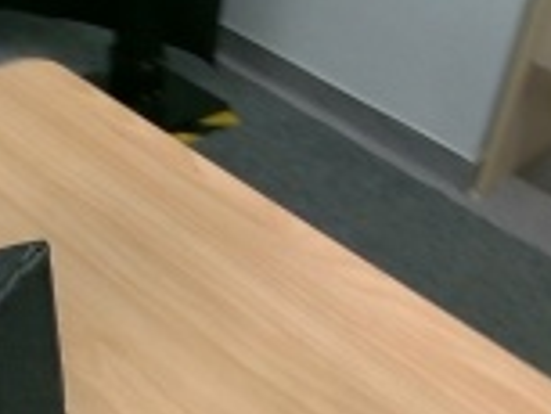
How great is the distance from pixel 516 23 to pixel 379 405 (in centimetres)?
122.7

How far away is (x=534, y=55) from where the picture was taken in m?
1.50

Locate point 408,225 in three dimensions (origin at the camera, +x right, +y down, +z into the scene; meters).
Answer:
(0.272, 0.037, 1.573)

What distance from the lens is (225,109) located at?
1.81 m

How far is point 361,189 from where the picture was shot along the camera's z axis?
5.426 feet

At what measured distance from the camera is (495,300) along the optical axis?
4.642 feet

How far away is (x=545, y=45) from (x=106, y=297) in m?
1.24

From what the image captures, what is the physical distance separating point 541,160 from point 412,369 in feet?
4.99

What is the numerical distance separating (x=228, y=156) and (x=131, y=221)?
118.1cm

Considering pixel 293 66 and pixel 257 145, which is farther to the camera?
pixel 293 66

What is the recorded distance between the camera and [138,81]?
175.0cm

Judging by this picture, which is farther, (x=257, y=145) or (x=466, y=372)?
(x=257, y=145)

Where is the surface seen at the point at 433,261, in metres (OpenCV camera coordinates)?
(0.307, 0.104, 1.491)

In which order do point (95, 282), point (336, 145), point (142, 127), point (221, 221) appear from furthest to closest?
point (336, 145)
point (142, 127)
point (221, 221)
point (95, 282)

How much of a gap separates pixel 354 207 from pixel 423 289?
263 millimetres

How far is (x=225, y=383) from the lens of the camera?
41.9 centimetres

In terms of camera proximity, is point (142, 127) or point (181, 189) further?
point (142, 127)

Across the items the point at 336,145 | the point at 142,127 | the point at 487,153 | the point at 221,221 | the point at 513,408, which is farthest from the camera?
the point at 336,145

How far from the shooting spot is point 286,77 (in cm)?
192.9

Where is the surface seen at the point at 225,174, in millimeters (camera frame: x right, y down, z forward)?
(-36, -23, 576)

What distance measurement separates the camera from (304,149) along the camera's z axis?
175.5 centimetres

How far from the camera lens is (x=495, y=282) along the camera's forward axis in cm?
145.9

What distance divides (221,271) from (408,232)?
1.10m
